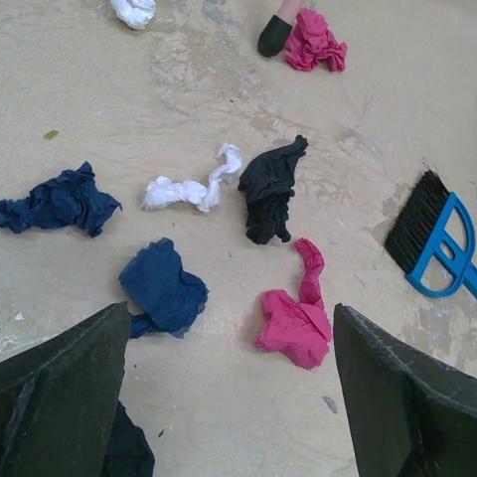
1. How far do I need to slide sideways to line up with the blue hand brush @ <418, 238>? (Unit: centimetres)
right: 14.4
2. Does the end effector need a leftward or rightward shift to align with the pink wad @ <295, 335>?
right
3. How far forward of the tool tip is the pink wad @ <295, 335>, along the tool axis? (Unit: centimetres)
5.0
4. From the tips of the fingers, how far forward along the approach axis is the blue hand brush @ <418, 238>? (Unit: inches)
6.1
